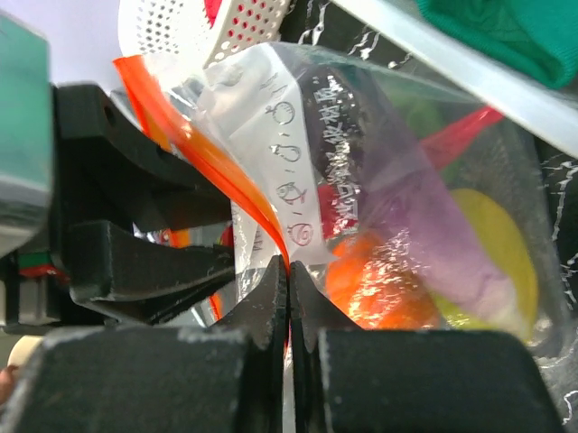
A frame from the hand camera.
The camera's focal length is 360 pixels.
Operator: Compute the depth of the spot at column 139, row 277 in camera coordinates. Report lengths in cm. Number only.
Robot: 11.2
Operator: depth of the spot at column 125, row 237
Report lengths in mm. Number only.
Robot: 108
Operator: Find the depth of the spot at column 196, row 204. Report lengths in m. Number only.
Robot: 0.169
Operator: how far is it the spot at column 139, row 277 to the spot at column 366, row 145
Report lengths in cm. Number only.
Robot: 10.2
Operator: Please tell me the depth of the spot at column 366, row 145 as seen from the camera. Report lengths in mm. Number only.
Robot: 150
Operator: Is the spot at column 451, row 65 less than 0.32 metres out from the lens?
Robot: yes
